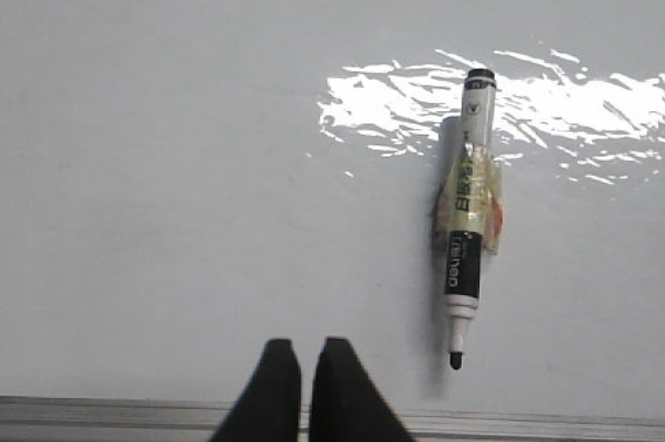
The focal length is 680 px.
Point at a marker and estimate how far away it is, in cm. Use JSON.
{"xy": [466, 187], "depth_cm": 29.6}
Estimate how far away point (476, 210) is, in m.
0.292
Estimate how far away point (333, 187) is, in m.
0.318
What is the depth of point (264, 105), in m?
0.329
